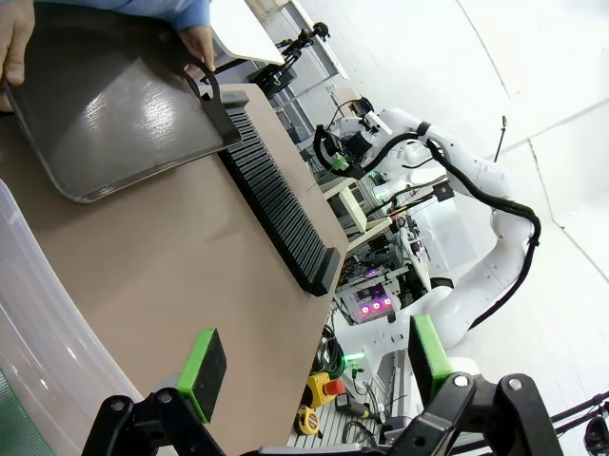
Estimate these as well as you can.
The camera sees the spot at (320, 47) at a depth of 293 centimeters.
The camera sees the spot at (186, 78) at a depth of 56 centimeters.
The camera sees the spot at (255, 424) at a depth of 44 centimeters.
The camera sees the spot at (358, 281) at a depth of 296 centimeters.
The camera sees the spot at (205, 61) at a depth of 55 centimeters.
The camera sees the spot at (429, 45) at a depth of 335 centimeters.
